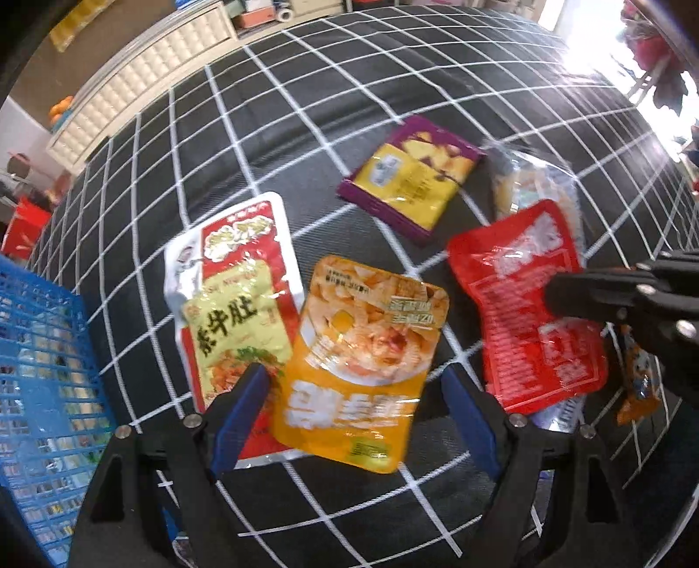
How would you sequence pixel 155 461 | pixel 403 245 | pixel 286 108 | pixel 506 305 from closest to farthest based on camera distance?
pixel 155 461, pixel 506 305, pixel 403 245, pixel 286 108

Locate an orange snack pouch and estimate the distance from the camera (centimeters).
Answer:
[362, 362], 11.1 centimeters

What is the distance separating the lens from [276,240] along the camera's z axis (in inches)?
5.43

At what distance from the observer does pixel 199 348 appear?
0.416ft

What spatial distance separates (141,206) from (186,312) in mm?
117

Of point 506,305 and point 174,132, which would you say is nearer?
point 506,305

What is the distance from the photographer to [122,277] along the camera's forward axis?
0.486 feet

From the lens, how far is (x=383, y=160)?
0.456ft

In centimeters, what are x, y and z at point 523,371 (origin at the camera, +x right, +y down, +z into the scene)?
(7.9, 3.6, 10.3)

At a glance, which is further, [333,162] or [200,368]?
[333,162]

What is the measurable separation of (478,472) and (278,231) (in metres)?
0.171

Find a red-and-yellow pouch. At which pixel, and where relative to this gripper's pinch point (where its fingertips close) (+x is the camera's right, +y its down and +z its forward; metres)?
[231,297], offset (-0.064, -0.032, 0.000)

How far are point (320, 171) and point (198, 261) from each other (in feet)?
0.294

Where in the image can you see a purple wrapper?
(563,408)

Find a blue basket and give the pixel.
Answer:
(39, 393)

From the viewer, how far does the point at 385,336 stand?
0.111m

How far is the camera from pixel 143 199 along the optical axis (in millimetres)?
161

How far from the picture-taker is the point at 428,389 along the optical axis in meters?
0.120

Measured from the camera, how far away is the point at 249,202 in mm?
145

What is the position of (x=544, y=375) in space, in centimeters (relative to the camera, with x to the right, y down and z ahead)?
(8.9, 3.8, 9.8)

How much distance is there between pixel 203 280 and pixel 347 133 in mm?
127
